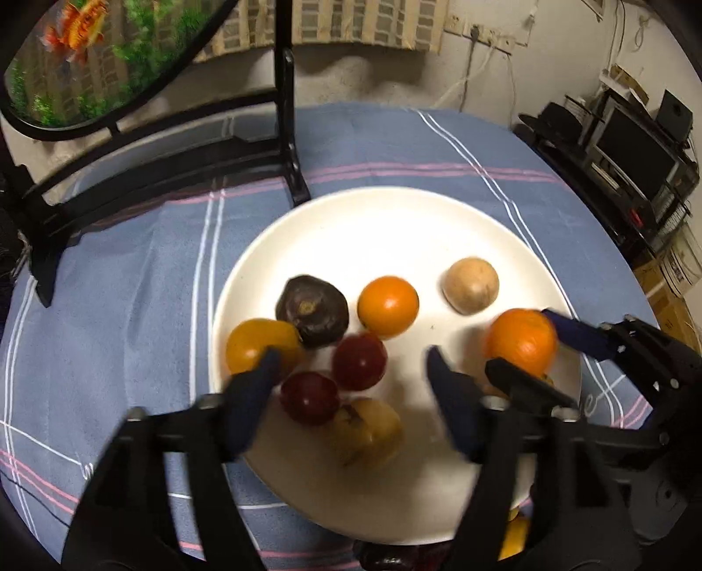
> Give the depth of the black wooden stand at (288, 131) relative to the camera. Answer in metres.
0.218 metres.
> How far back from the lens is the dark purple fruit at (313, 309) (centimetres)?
15.7 centimetres.
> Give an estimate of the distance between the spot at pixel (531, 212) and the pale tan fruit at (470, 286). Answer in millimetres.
173 millimetres.
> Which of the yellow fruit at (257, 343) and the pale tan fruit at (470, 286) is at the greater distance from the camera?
The pale tan fruit.
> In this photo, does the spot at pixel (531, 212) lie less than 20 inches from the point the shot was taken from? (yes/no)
Yes.
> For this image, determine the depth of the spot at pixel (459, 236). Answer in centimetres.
21.9 centimetres.
